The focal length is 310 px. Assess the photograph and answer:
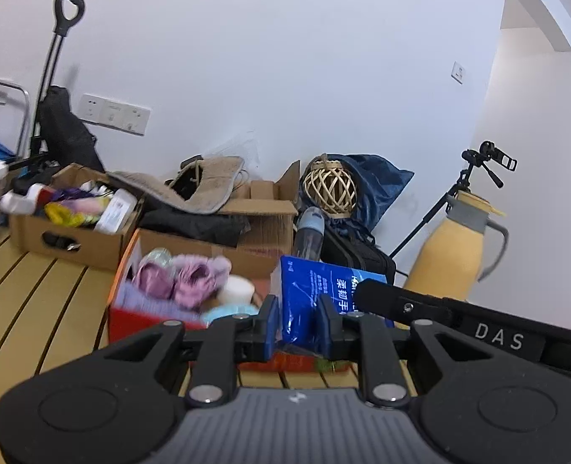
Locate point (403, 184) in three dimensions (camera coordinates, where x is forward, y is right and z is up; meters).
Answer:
(1.021, 0.405, 0.163)

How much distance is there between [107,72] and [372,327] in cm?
107.5

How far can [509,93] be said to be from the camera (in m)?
1.890

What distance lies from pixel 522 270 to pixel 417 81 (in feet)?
4.774

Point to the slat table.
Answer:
[27, 306]

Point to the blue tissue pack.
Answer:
(322,293)

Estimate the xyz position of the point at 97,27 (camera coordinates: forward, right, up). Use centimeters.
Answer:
(72.2, -62.6, 65.9)

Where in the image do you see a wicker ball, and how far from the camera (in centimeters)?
(330, 188), 99.7 centimeters

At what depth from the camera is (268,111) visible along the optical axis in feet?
3.290

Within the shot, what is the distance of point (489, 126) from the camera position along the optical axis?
2062 mm

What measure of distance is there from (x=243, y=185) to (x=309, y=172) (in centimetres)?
23.8

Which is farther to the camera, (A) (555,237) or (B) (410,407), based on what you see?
(A) (555,237)

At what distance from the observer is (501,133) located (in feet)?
6.362

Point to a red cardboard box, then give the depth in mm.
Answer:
(141,319), 289 mm

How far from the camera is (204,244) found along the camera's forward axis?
516 mm

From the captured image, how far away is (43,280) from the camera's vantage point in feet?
1.145

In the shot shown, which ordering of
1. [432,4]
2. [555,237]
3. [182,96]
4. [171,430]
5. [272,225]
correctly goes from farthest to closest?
[555,237]
[432,4]
[182,96]
[272,225]
[171,430]

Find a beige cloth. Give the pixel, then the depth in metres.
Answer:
[212,183], 0.718 metres

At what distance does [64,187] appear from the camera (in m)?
0.554

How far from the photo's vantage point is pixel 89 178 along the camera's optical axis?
0.635 meters

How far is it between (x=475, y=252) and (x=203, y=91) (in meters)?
0.896

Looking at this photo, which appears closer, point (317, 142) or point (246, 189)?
point (246, 189)

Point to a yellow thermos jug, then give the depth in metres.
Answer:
(456, 256), 0.523 metres
